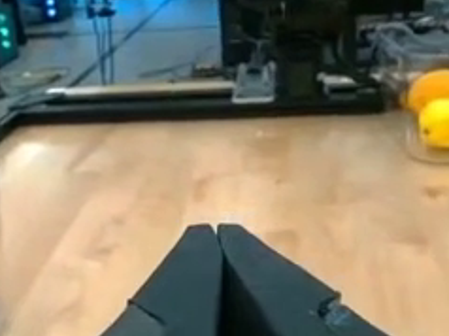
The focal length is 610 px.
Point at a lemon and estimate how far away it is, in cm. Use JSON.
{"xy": [448, 116], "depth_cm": 58.8}
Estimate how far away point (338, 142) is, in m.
0.650
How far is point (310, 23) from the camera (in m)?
0.708
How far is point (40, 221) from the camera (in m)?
0.548
